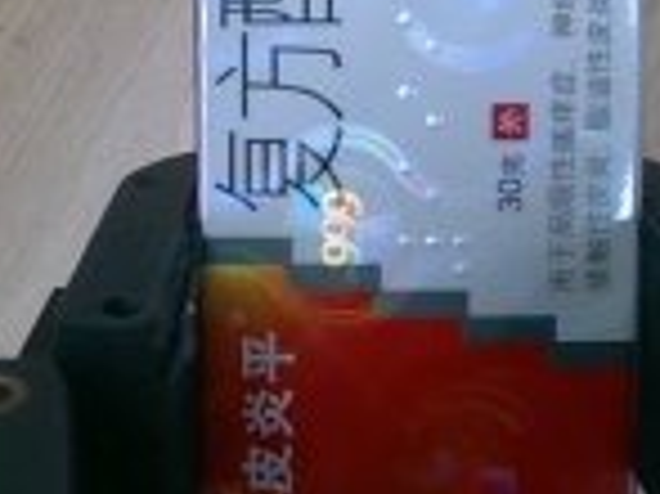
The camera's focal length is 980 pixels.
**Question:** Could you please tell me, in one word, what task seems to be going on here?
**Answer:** Grasping

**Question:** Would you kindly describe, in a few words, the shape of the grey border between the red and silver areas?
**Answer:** Stepped, like a staircase

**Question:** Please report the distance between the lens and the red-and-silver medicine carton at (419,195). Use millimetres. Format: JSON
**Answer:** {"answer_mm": 78}

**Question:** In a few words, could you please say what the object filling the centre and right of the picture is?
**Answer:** A medicine box

